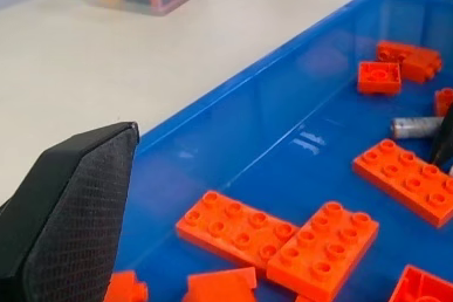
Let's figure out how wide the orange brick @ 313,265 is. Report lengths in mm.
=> 30 mm.
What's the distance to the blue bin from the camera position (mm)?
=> 302 mm.
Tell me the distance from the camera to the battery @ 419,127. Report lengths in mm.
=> 295 mm.
